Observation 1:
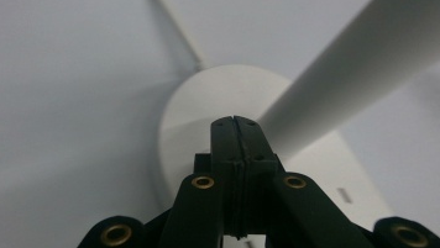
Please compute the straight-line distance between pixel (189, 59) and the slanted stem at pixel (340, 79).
They're about 12.2 cm apart.

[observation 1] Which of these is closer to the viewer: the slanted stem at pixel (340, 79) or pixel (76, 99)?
Going with the slanted stem at pixel (340, 79).

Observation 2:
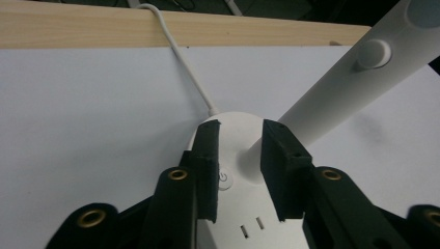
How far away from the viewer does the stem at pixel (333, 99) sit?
Depth: 9.4 cm.

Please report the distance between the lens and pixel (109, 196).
15.2 cm or so.

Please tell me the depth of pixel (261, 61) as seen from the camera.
Approximately 29.4 cm.

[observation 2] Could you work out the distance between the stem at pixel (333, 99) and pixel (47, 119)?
~18.8 cm

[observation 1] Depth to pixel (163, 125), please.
11.9 cm from the camera.

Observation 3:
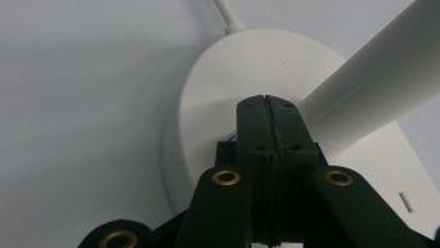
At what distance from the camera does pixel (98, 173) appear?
Depth: 12.4 cm.

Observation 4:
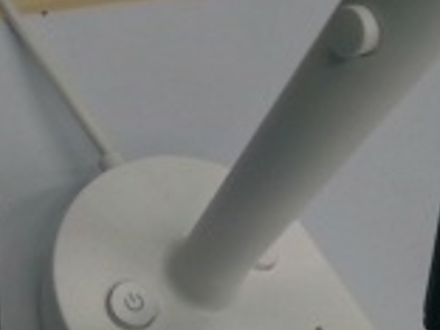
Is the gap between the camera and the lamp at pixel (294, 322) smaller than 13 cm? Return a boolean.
False

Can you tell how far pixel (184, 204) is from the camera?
Somewhere near 21.7 cm.

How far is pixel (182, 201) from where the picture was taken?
Approximately 21.8 cm.

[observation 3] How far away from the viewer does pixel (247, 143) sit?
Maybe 8.0 cm.

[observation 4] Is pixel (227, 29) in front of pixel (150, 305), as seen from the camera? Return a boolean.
False

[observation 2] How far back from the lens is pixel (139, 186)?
I'd estimate 16.2 cm.

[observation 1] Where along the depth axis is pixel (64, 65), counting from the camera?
14.8 cm.

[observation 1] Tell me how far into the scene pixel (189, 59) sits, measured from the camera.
Its depth is about 18.0 cm.

